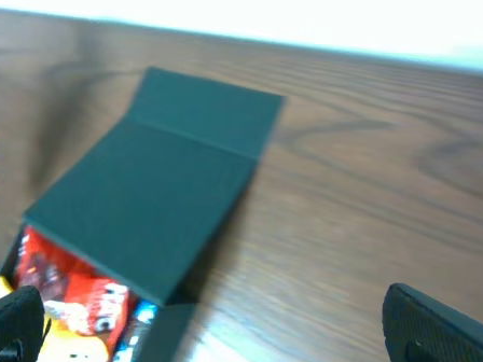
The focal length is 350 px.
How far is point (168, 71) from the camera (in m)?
0.46
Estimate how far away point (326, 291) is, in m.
0.33
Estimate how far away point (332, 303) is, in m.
0.32
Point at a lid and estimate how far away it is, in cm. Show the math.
Pixel: (133, 209)
Edges: (92, 263), (216, 82)
Apparent size = sqrt((216 - 92)**2 + (263 - 82)**2) = 219 px
True size ~ 25.3 cm
Depth = focal length * true size / apparent size = 350 * 25.3 / 219 = 40.4 cm
